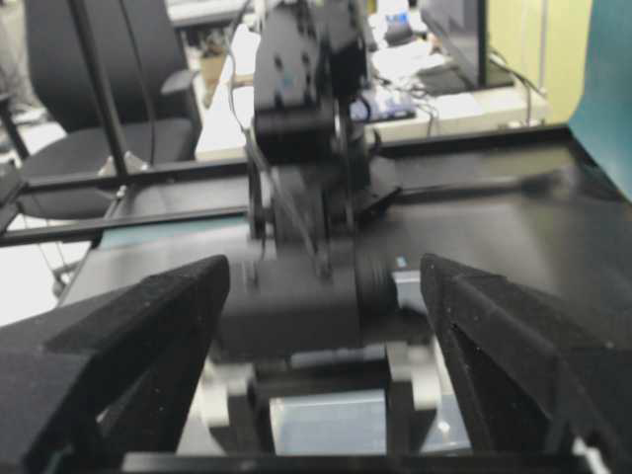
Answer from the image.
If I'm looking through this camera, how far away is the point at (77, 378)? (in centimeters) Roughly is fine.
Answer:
I'd say 8 cm.
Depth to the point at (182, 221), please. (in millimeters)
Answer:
I'd say 786 mm.
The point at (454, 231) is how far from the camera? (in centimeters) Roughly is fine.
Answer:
About 70 cm from the camera.
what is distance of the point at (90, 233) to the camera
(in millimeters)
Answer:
It's 794 mm away.
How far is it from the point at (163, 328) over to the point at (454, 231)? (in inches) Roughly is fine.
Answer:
Roughly 24 in.
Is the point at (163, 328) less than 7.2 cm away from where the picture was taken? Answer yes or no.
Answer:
No
